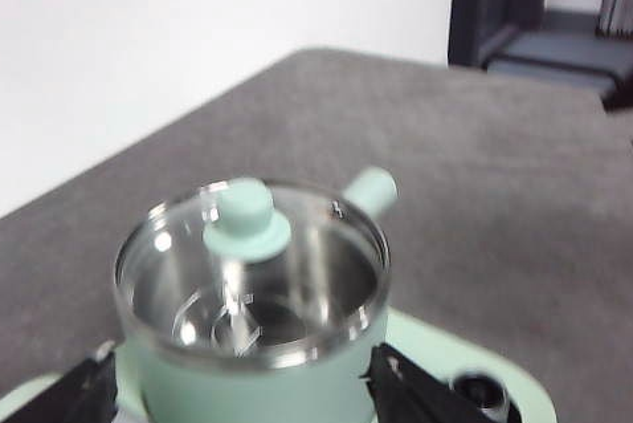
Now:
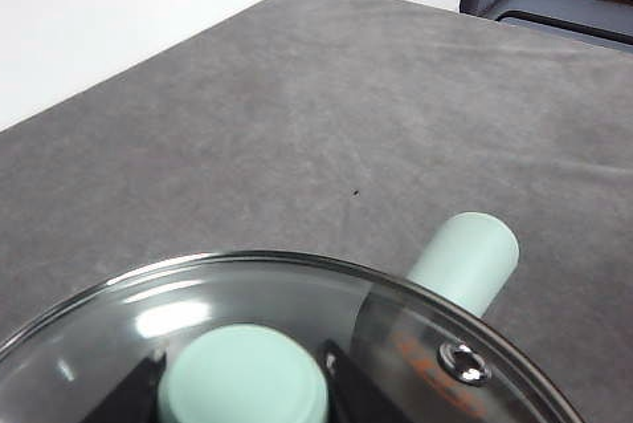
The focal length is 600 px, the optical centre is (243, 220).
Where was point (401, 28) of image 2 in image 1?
[376, 77]
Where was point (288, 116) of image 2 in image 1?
[290, 142]
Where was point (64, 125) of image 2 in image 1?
[136, 158]
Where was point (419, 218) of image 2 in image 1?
hidden
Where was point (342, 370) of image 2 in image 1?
on the gripper
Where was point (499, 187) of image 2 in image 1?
[433, 178]
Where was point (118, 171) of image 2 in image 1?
[175, 184]
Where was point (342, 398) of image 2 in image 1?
on the gripper
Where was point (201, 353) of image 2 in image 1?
[226, 191]
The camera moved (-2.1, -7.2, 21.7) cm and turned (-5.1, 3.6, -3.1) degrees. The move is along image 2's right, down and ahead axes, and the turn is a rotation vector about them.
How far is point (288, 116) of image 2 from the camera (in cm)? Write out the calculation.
Same point in image 1: (290, 142)
Lens distortion: small
Corrected for the turn = (290, 142) rotated by (5.1, -3.6, 3.1) degrees = (258, 89)
Parallax in x = 258 − 288 = -30 px
Pixels from centre = 258 − 243 = 15 px
Depth = (focal length × move right − pixels from centre × move ahead) ÷ parallax = (600 × (-2.1) − 15 × 21.7) ÷ (-30) = (-1260 − 325.5) ÷ (-30) = -1585.5 ÷ (-30) = 52.9 cm
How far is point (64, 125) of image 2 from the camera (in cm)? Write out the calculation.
Same point in image 1: (136, 158)
Lens distortion: small
Corrected for the turn = (136, 158) rotated by (5.1, -3.6, 3.1) degrees = (100, 95)
Parallax in x = 100 − 64 = 36 px
Pixels from centre = 100 − 243 = -143 px
Depth = (focal length × move right − pixels from centre × move ahead) ÷ parallax = (600 × (-2.1) − (-143) × 21.7) ÷ 36 = (-1260 − (-3103.1)) ÷ 36 = 1843.1 ÷ 36 = 51.2 cm
